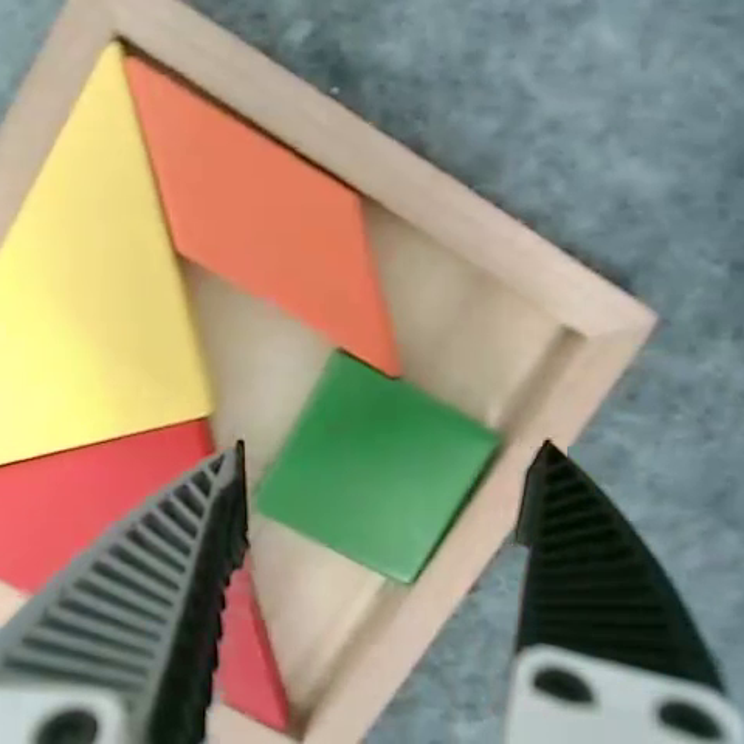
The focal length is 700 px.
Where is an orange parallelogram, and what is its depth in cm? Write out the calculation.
Position in the image: (265, 217)
Edge pixels: (226, 278), (298, 157)
Apparent size = sqrt((298 - 226)^2 + (278 - 157)^2) = 141 px
Actual size ≈ 2.5 cm
Distance = focal length * actual size / apparent size = 700 * 2.5 / 141 = 12.4 cm
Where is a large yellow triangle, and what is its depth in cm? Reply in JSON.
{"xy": [58, 343], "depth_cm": 13.2}
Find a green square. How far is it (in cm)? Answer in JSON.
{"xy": [374, 467], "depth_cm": 13.5}
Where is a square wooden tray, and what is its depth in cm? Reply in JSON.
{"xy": [599, 332], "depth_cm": 13.2}
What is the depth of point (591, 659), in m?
0.078
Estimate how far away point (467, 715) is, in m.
0.155
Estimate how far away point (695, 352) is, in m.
0.141
